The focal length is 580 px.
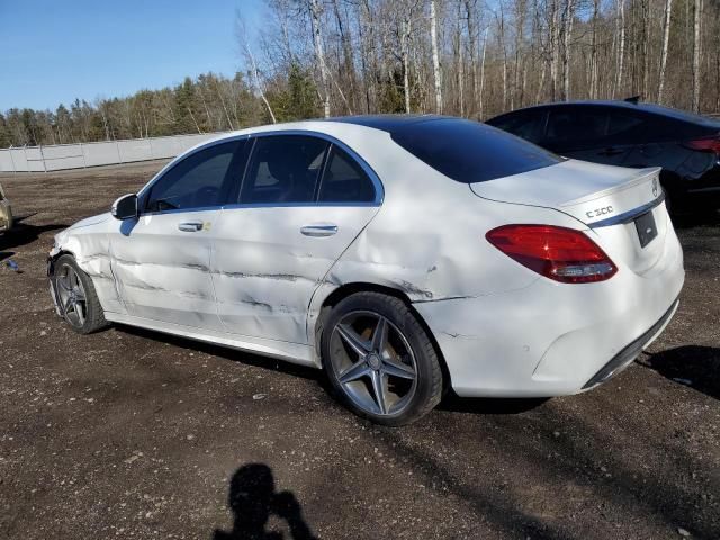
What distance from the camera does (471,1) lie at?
43.4 metres

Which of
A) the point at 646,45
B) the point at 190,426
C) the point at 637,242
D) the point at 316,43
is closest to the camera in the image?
the point at 637,242

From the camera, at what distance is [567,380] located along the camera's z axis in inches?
102

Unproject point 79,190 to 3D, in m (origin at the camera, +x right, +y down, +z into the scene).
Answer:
(-9.41, -2.66, 19.56)

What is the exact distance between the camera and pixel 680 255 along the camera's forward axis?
126 inches

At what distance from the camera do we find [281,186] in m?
3.53

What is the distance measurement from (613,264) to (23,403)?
12.2 ft

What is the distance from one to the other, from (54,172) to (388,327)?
34118 mm

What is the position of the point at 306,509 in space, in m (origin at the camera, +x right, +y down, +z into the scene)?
(-0.23, 1.04, 2.55)

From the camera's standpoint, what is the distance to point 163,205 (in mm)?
4234

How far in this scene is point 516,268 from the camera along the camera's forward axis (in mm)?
2547

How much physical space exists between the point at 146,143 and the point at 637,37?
34.8 metres

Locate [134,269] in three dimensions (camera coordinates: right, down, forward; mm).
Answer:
(-1666, -4, 4309)

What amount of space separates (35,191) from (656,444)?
22.2 meters

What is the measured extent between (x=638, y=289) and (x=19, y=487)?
314 cm

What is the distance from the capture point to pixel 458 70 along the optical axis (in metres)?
46.2

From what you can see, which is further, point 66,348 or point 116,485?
point 66,348

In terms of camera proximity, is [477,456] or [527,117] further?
[527,117]

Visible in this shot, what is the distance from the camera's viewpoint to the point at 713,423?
2941 mm

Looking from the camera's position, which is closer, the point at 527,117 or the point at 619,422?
the point at 619,422

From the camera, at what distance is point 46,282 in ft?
23.3

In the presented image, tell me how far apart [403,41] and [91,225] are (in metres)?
22.8

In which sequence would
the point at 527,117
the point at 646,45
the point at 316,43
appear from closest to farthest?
1. the point at 527,117
2. the point at 316,43
3. the point at 646,45
